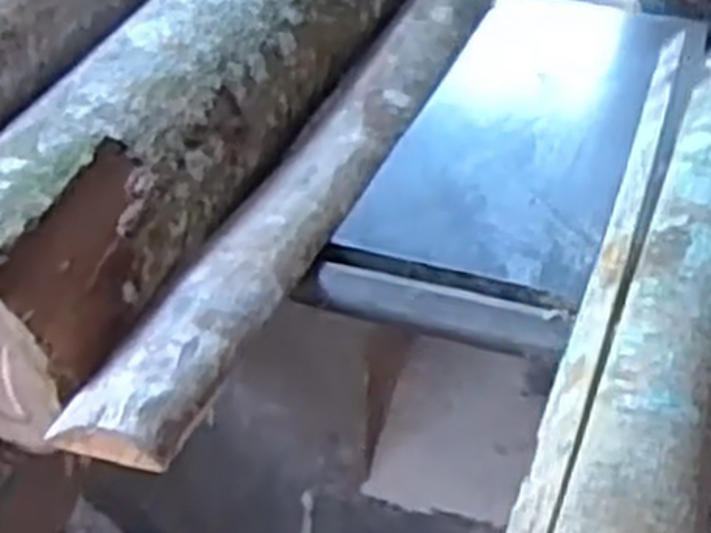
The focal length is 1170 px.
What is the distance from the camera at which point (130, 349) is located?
3.335 ft

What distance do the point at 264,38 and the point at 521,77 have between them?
1.292ft

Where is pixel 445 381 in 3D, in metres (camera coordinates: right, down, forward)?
(0.108, 0.138, 1.413)

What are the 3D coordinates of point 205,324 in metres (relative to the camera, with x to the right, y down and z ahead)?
(-0.134, 0.052, 1.041)

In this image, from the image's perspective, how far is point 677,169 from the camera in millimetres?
1041

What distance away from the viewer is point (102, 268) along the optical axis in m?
1.046

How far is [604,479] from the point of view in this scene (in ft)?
2.441

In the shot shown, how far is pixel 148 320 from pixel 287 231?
17.4 cm

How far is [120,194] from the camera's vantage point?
3.567ft

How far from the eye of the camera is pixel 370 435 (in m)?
1.412

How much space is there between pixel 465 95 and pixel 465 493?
48.9 centimetres

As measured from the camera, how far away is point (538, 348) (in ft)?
3.473

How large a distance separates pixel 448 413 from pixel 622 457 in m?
0.668

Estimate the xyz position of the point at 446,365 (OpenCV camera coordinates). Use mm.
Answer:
(110, 119, 1413)

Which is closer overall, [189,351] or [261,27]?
[189,351]

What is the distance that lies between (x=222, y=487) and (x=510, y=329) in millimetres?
625

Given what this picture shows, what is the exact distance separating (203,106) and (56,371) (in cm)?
35.4

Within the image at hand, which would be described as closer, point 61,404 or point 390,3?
point 61,404

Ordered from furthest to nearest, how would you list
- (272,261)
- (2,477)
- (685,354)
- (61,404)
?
(2,477) → (272,261) → (61,404) → (685,354)

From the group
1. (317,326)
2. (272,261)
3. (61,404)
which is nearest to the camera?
(61,404)

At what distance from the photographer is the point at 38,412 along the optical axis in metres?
1.031

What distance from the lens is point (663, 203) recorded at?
39.73 inches

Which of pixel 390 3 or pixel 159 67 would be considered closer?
pixel 159 67
